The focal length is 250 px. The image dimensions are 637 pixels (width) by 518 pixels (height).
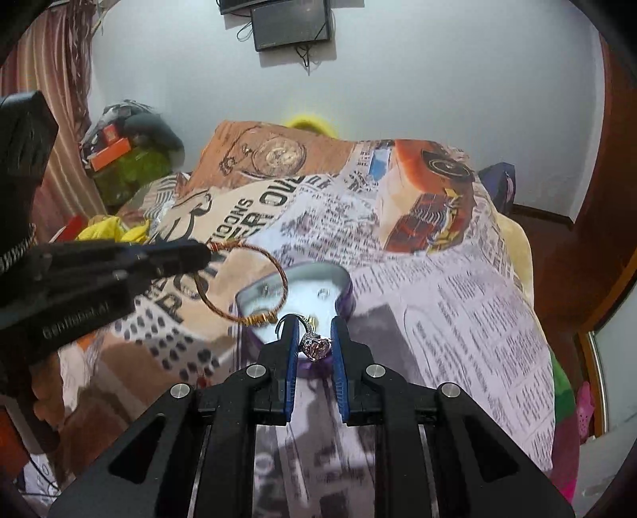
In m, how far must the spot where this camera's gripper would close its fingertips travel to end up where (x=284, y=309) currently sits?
0.077

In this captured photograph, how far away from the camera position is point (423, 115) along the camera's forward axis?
40.97 inches

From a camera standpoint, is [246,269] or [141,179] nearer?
[246,269]

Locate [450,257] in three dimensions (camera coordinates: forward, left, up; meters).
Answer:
(0.254, -0.164, 0.007)

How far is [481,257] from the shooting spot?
0.255m

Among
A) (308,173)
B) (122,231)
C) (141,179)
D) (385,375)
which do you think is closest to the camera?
(385,375)

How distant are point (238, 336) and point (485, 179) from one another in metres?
1.386

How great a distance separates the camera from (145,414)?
5.1cm

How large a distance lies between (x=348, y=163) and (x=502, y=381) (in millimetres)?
580

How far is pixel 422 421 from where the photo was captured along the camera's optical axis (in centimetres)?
6.0

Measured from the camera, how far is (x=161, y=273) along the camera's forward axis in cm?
11.6

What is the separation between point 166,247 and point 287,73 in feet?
4.437

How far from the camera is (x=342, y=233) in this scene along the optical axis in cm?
28.6

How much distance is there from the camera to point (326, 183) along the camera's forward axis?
0.385m

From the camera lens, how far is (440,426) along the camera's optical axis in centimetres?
5.4

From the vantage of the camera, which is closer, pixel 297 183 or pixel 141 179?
pixel 297 183

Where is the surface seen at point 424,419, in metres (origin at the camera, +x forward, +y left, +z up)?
(0.060, -0.036, -0.049)

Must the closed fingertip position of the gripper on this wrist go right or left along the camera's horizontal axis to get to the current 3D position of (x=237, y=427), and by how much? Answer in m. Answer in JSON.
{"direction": "left", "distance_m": 0.021}

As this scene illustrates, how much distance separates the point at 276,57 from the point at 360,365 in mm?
1448

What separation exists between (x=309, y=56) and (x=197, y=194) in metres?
1.035

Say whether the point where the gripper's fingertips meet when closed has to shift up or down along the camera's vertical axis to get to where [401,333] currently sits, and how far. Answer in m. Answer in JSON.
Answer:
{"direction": "down", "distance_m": 0.021}

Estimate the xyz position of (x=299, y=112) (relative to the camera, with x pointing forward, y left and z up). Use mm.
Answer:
(1178, 59, 838)

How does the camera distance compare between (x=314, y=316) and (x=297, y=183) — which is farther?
(x=297, y=183)

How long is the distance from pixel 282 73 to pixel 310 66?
0.154m

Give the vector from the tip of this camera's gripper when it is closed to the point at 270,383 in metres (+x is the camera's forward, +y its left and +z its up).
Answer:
(-0.054, 0.015, -0.003)

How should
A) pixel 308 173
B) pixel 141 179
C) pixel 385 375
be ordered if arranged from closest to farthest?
pixel 385 375 → pixel 308 173 → pixel 141 179

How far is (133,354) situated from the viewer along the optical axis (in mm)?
165
